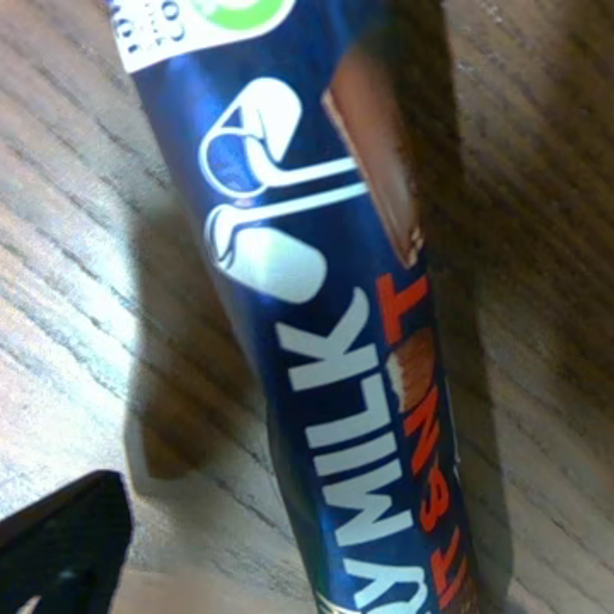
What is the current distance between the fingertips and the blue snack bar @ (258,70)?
About 2.8 inches.
